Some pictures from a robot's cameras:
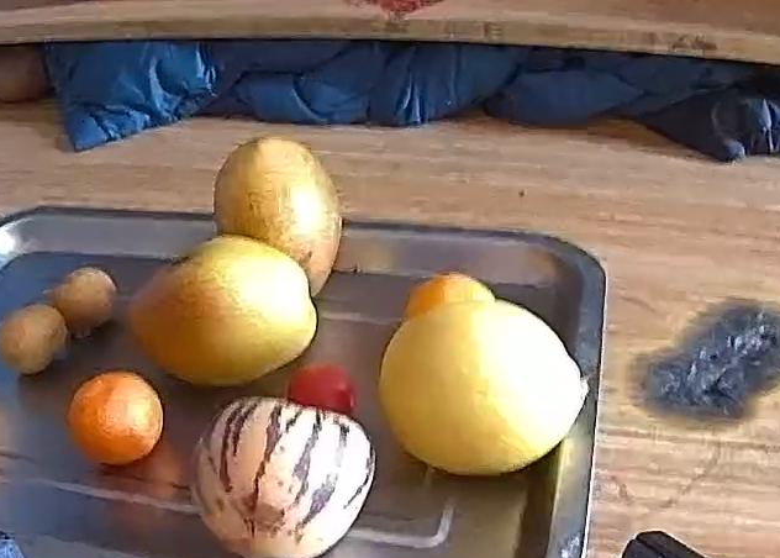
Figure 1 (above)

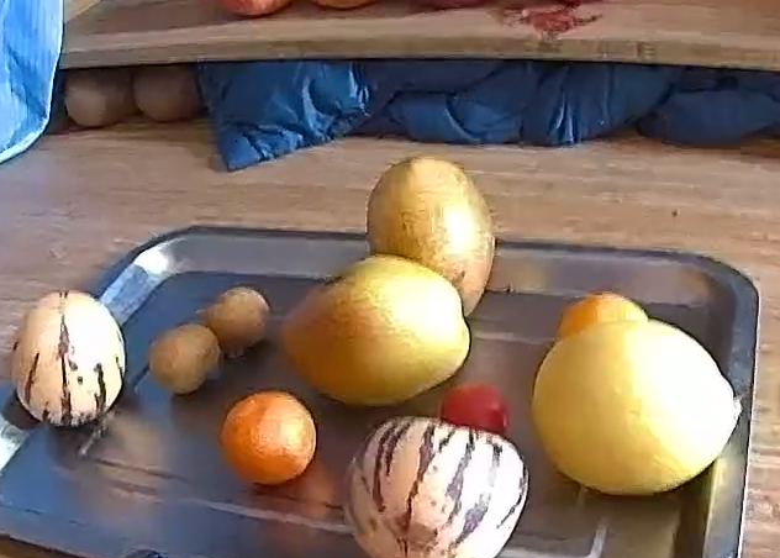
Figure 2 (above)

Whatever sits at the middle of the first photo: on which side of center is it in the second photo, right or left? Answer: right
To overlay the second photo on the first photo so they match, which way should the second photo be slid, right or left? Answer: left
